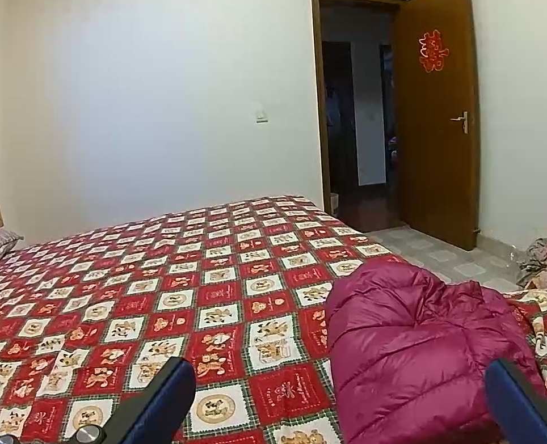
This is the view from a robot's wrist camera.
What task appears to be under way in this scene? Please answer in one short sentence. The gripper appears to be handling or folding a puffy garment on the bed.
Is it the spot at column 447, row 183 or the magenta puffer jacket at column 414, row 367 that's farther from the camera? Answer in a sentence. Ranking the spot at column 447, row 183 and the magenta puffer jacket at column 414, row 367 by depth, the farther comes out as the spot at column 447, row 183.
What is the distance between the camera and the spot at column 486, row 89? Measure in cm. No need to be exact. Answer in a sentence. Judging by eye, the spot at column 486, row 89 is 178 cm from the camera.
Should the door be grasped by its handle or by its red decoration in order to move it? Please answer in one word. Handle
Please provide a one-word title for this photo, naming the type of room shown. Bedroom
